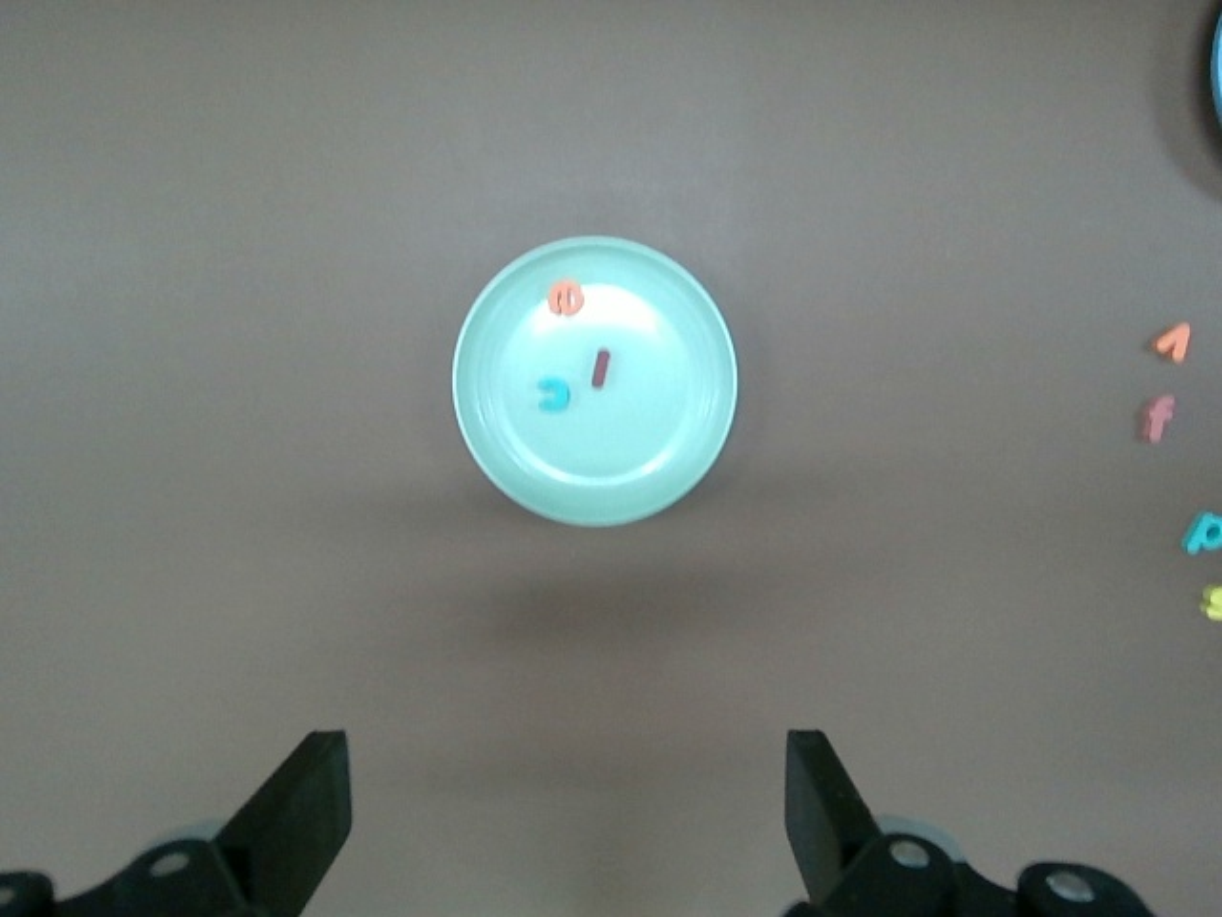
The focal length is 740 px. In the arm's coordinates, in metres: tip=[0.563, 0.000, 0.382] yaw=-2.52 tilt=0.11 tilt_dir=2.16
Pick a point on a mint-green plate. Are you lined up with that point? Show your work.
Mint-green plate: at (587, 453)
Where the gripper would land: (604, 449)
Offset right in the picture ≈ -0.013 m
Offset up in the picture ≈ -0.003 m
Picture right, in the arm's axes = (cos(yaw), sin(yaw)) = (cos(-2.52), sin(-2.52)) = (-0.813, -0.582)
Picture up, in the arm's axes = (-sin(yaw), cos(yaw)) = (0.582, -0.813)
Move = offset right · picture right + offset up · picture up = -0.013 · (-0.813, -0.582) + (-0.003) · (0.582, -0.813) = (0.009, 0.010) m
New position = tip + move = (0.563, 0.000) + (0.009, 0.010) = (0.572, 0.010) m
Distance to move = √(0.009² + 0.010²) = 0.013 m
Lined up (within 0.02 m)? 0.013 < 0.02, so yes
